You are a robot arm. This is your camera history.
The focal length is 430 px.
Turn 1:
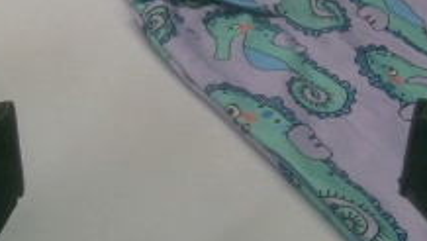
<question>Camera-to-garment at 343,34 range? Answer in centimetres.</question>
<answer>Around 28.5 centimetres.</answer>
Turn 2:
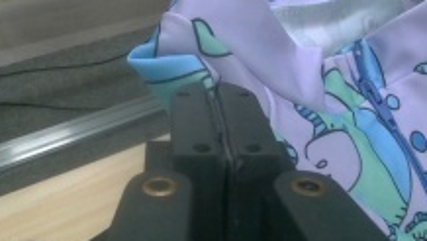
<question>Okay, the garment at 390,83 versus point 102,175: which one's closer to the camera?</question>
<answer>Looks like the garment at 390,83.</answer>
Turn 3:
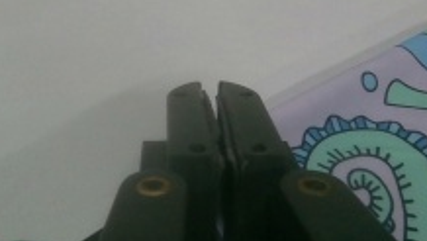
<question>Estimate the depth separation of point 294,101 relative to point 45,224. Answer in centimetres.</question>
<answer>Point 294,101 is 2.6 centimetres farther back.</answer>
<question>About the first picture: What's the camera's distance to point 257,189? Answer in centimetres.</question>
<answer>Around 20.4 centimetres.</answer>
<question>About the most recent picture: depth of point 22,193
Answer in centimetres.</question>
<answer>Point 22,193 sits about 9.8 centimetres away.</answer>
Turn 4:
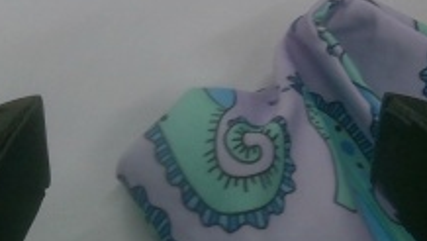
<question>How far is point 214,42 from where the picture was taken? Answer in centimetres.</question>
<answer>The camera is 21.2 centimetres from point 214,42.</answer>
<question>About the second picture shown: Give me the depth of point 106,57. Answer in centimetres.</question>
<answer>Somewhere near 155.9 centimetres.</answer>
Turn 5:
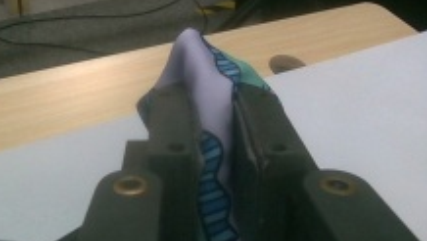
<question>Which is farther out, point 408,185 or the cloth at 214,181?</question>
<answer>Point 408,185, it's more distant.</answer>
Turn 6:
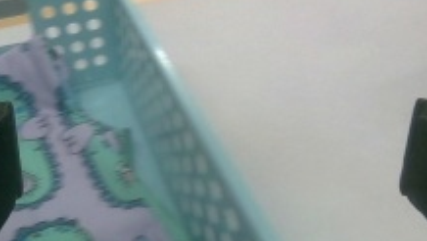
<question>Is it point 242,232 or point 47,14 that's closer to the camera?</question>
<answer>I'd say point 242,232.</answer>
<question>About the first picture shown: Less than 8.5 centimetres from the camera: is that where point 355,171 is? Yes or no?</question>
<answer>no</answer>
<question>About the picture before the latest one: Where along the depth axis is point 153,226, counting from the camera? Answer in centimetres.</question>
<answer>It's 6.3 centimetres away.</answer>
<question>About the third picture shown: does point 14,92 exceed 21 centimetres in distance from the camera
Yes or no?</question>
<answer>no</answer>
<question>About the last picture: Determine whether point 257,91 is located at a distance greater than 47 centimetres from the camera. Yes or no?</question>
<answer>no</answer>
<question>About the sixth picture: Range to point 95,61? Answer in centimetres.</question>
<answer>The camera is 32.3 centimetres from point 95,61.</answer>
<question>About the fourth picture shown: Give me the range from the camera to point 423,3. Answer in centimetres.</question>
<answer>I'd estimate 27.3 centimetres.</answer>
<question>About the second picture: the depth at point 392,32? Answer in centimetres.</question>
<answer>The depth is 17.5 centimetres.</answer>
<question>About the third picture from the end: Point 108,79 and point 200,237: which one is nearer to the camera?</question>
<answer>Point 200,237 is the nearer one.</answer>
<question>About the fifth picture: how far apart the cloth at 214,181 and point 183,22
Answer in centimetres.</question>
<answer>Around 161.6 centimetres, point to point.</answer>
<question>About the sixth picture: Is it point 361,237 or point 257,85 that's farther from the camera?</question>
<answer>Point 257,85, I'd say.</answer>
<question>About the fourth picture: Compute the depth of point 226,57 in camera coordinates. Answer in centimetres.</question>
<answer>About 20.8 centimetres from the camera.</answer>
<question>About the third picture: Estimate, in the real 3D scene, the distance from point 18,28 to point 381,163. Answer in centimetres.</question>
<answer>Roughly 10.4 centimetres in a straight line.</answer>
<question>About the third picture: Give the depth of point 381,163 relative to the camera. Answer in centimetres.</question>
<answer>Point 381,163 sits about 10.7 centimetres away.</answer>
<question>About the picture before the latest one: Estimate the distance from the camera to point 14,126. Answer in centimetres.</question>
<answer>Maybe 36.0 centimetres.</answer>
